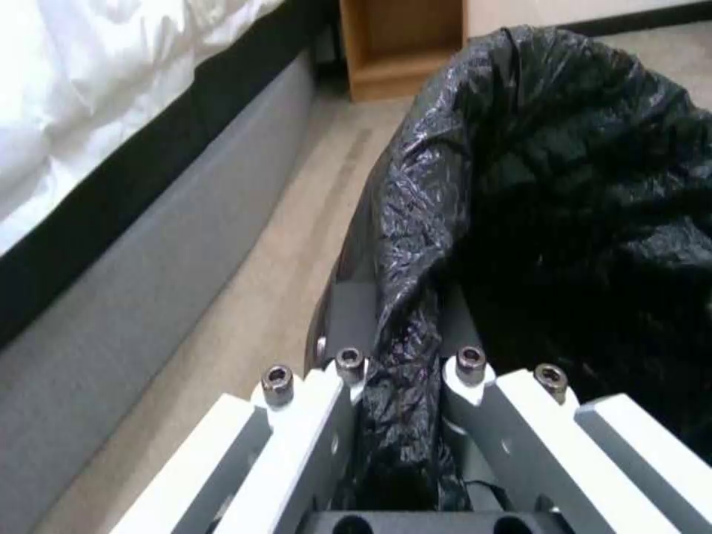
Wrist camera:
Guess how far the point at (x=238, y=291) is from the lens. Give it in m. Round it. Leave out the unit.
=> 0.71
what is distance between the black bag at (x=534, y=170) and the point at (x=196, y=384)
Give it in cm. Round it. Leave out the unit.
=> 56
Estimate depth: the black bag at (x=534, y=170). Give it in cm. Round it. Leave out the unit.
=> 17
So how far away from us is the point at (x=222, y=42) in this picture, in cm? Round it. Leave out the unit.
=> 68
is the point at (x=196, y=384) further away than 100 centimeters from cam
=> No.
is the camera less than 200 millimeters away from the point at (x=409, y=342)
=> Yes.
